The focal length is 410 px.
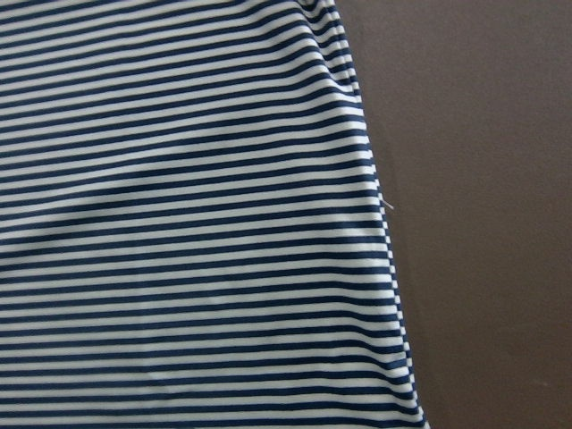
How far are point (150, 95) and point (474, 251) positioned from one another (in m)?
0.165

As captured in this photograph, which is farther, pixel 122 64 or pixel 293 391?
pixel 122 64

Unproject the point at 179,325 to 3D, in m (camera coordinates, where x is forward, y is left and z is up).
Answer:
(0.189, 0.049, -0.052)

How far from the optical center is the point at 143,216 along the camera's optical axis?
0.643 feet

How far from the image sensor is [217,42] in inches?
7.77

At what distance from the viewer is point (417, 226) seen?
181 mm

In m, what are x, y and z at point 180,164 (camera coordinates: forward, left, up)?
(0.195, 0.050, 0.023)

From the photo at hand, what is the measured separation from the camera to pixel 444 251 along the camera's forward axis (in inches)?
7.06

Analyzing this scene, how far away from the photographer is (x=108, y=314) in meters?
0.195

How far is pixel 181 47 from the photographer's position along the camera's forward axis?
199 mm

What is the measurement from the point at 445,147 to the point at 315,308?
91mm

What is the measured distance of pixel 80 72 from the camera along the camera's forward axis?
205 mm

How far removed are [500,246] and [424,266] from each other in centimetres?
3.3

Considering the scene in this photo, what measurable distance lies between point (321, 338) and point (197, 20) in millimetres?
160

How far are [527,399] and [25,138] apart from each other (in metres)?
0.261

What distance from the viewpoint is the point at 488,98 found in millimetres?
182

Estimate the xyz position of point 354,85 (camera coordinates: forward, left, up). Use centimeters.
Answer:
(18.7, -3.0, 5.8)

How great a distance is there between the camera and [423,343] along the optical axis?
0.178 m

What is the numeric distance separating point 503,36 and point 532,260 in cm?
9.9

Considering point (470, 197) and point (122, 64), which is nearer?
point (470, 197)
